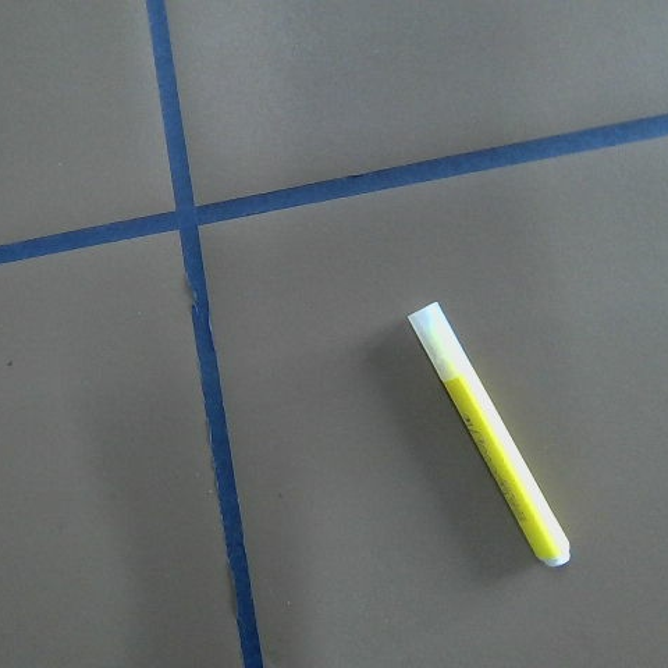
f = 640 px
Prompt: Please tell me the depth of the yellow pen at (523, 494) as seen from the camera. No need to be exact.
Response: around 30 centimeters

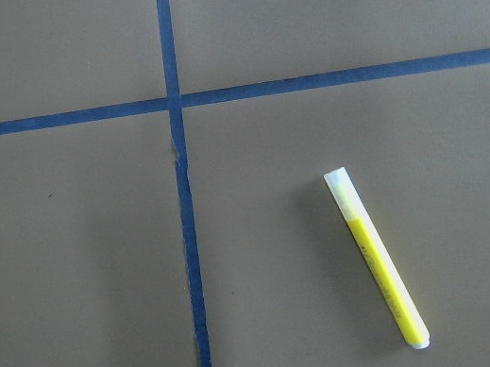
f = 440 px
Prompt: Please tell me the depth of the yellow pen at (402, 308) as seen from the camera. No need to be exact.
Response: around 30 centimeters

